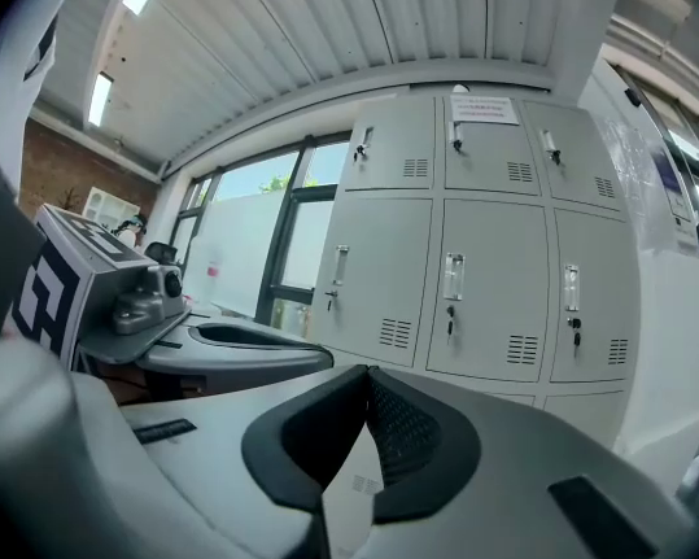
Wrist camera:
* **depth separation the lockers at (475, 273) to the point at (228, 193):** 184.4 centimeters
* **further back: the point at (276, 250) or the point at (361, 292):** the point at (276, 250)
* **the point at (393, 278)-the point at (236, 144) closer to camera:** the point at (393, 278)
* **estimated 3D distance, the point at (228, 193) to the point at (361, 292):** 262.4 centimeters
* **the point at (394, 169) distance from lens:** 50.0 centimeters
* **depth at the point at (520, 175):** 35.7 centimeters
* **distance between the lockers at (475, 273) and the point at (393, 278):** 18.9 centimeters
